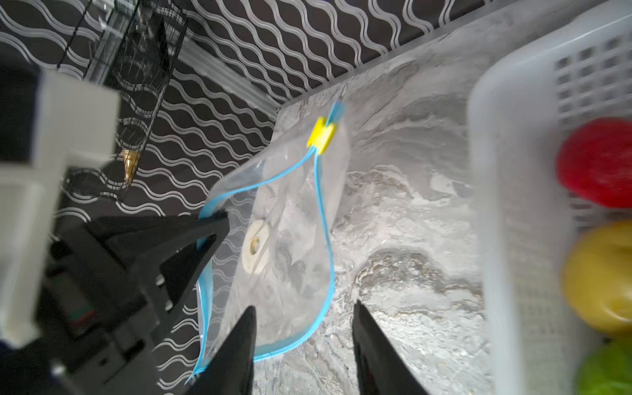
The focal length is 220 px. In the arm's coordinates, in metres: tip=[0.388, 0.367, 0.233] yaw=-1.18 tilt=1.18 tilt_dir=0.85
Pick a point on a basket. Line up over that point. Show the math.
Basket: at (563, 83)
Spot straight below the gripper: (458, 319)
Gap right in the image ≈ 0.133 m
Gap up in the image ≈ 0.142 m
Image right, in the arm's axes = (cos(yaw), sin(yaw)) = (cos(-1.18), sin(-1.18)) = (0.381, -0.925)
Image up, in the arm's axes = (-sin(yaw), cos(yaw)) = (0.925, 0.381)
Move = gap right * image right + gap up * image up = 0.133 * (0.381, -0.925) + 0.142 * (0.925, 0.381) = (0.182, -0.069) m
Goal = tip + move = (0.388, 0.367) + (0.182, -0.069) = (0.570, 0.298) m
Length of the move = sqrt(0.182^2 + (-0.069)^2) = 0.195 m
Lined up before the move (within 0.02 m)? 0.195 >= 0.02, so no
